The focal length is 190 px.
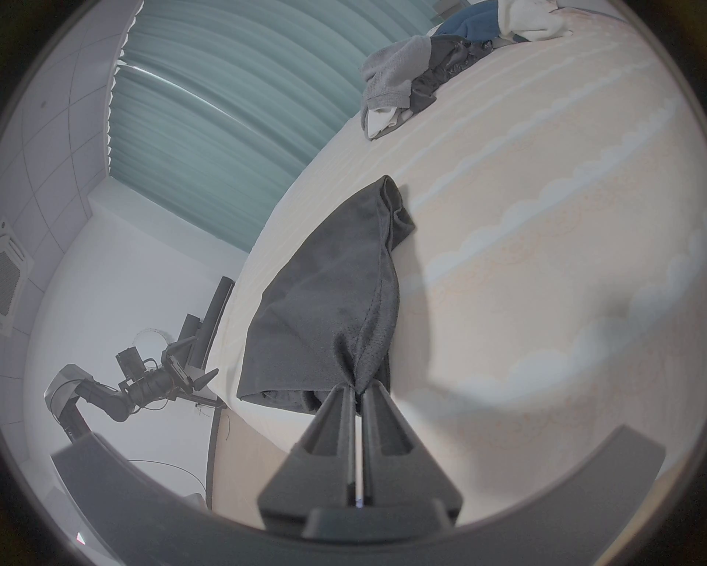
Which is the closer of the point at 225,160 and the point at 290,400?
the point at 290,400

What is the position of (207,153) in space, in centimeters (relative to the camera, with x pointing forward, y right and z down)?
(131.5, -138.6, -124.3)

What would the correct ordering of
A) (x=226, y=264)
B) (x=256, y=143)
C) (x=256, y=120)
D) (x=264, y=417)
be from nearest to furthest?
(x=264, y=417) → (x=256, y=120) → (x=256, y=143) → (x=226, y=264)

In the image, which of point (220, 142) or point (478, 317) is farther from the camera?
point (220, 142)

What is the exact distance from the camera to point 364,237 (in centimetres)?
16.7

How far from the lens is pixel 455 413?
0.070m

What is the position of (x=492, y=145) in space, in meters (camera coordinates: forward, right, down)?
(0.112, 0.114, -0.113)

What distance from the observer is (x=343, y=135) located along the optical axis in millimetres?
749

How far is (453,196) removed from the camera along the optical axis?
12.6 cm

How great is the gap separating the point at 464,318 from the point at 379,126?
0.368 meters

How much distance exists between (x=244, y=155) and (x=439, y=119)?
1.892m

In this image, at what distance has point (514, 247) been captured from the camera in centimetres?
8.0

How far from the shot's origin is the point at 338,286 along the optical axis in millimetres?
162

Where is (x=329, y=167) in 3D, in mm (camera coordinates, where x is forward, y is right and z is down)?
(547, -75, -369)

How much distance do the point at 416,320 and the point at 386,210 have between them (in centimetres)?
9.0

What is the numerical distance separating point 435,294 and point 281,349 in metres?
0.157

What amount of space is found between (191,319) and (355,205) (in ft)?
8.200

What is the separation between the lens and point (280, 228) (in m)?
0.666

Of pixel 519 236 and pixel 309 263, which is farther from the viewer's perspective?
pixel 309 263

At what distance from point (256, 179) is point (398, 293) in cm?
206.3

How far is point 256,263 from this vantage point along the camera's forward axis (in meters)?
0.739

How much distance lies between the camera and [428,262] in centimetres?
12.2

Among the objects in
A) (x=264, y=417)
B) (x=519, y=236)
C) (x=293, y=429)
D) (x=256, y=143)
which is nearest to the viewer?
(x=519, y=236)
